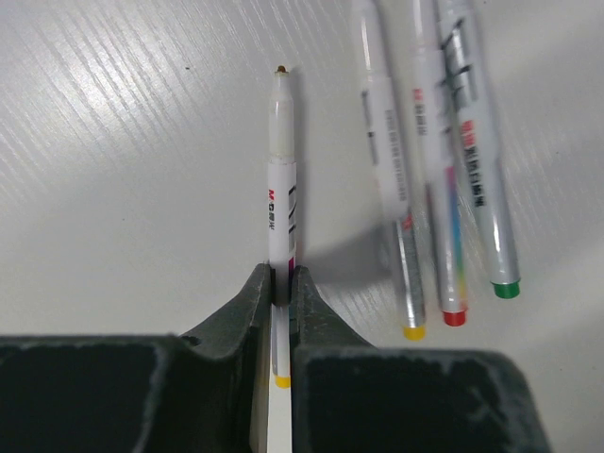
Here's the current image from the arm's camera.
The point at x=380, y=371 — depth, in cm? Leave out the unit.
3.3
Of the two, the point at x=75, y=394 and the point at x=511, y=206, which one is farther back?
point at x=511, y=206
Report the depth value at the point at x=342, y=111. (Unit: cm) Leave out the unit.
12.4
Is the point at x=187, y=318 nearer the camera than the point at x=488, y=277 is? (yes/no)
no
